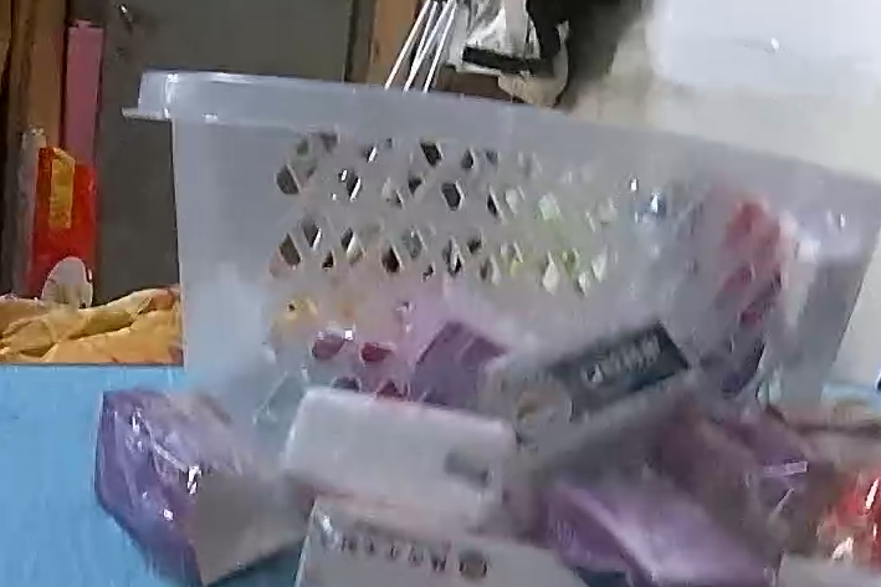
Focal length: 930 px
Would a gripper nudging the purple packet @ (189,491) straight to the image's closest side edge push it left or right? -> left
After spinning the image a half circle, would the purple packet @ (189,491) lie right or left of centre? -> right
